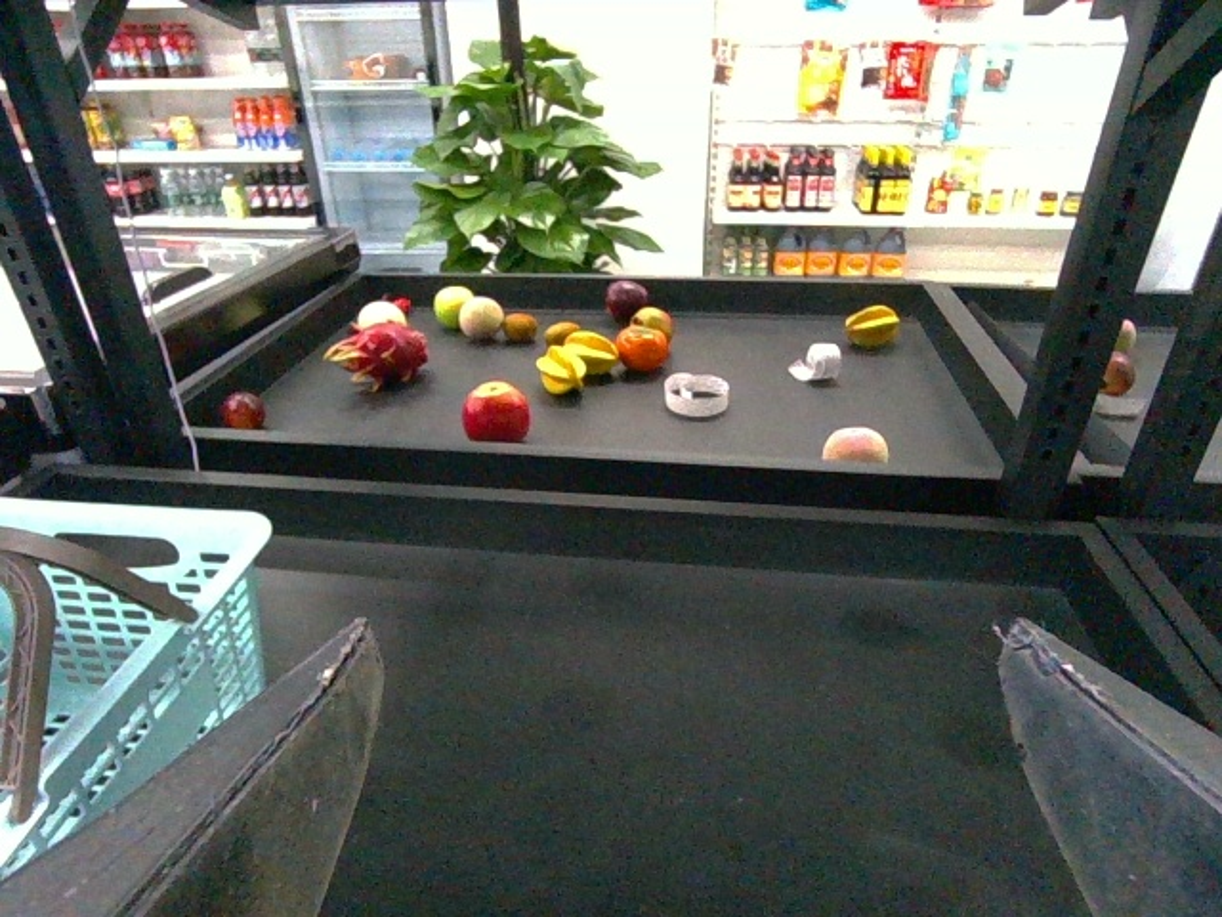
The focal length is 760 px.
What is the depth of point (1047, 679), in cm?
8.8
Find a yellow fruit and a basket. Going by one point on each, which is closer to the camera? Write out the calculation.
Yellow fruit: pixel (871, 329), depth ≈ 128.8 cm
Basket: pixel (142, 682), depth ≈ 44.9 cm
Compare the depths: 44.9 < 128.8
Closer: basket
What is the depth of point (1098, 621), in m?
0.685
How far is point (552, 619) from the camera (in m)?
0.743
